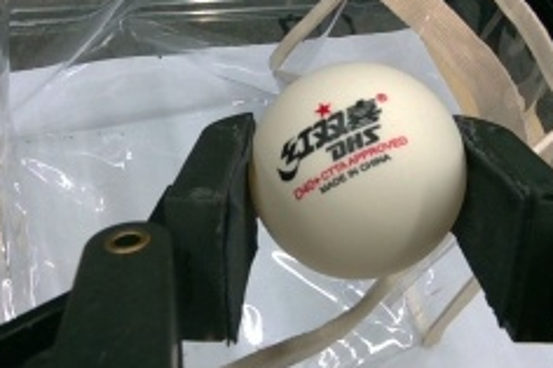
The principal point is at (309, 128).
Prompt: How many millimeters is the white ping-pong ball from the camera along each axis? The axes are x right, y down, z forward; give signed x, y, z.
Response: (8, 7, 84)

